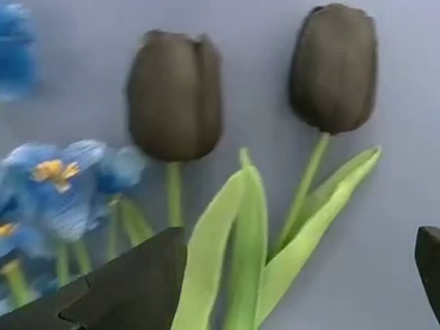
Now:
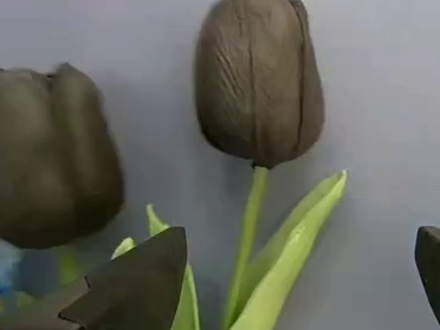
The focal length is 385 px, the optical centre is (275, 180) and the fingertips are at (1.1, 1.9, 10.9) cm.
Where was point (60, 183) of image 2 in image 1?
[192, 122]
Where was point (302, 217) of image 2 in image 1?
[343, 178]
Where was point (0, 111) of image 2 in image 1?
[161, 63]
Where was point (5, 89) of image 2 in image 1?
[167, 47]
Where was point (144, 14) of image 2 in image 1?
[258, 6]
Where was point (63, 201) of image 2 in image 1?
[191, 134]
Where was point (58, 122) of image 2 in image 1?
[198, 77]
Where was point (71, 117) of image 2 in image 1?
[206, 76]
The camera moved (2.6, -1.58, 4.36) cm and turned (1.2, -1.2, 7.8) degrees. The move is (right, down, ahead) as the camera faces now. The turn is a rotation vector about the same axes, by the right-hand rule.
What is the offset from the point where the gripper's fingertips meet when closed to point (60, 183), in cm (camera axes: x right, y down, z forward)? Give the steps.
Match in image 1: (192, 122)
Lens distortion: small
Without the rotation = (192, 122) rotated by (-1.2, 1.2, -7.8) degrees = (194, 142)
Parallax in x = 194 - 60 = 134 px
Pixels from centre = 194 - 275 = -81 px
Depth = (focal length * move right - pixels from centre * move ahead) / parallax = (385 * 2.6 - (-81) * 4.36) / 134 = (1001 - (-353.16)) / 134 = 1354.16 / 134 = 10.1 cm
Right of the camera = (x - centre x) * depth / focal length = (60 - 275) * 10.1 / 385 = -5.6 cm
Down from the camera = (y - centre y) * depth / focal length = (183 - 180) * 10.1 / 385 = 0.1 cm
Offset = (right, down, depth) - fingertips = (-5.6, 0.1, 10.1) - (1.1, 1.9, 10.9) = (-6.7, -1.8, -0.8) cm
Would closing now pinch that exact spot? no
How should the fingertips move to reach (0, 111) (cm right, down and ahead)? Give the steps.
Match in image 1: (161, 63)
Lens distortion: small
Without the rotation = (161, 63) rotated by (-1.2, 1.2, -7.8) degrees = (156, 88)
Parallax in x = 156 - 0 = 156 px
Pixels from centre = 156 - 275 = -119 px
Depth = (focal length * move right - pixels from centre * move ahead) / parallax = (385 * 2.6 - (-119) * 4.36) / 156 = (1001 - (-518.84)) / 156 = 1519.84 / 156 = 9.7 cm
Right of the camera = (x - centre x) * depth / focal length = (0 - 275) * 9.7 / 385 = -6.9 cm
Down from the camera = (y - centre y) * depth / focal length = (111 - 180) * 9.7 / 385 = -1.7 cm
Offset = (right, down, depth) - fingertips = (-6.9, -1.7, 9.7) - (1.1, 1.9, 10.9) = (-8.0, -3.6, -1.2) cm
Would closing now pinch that exact spot? no
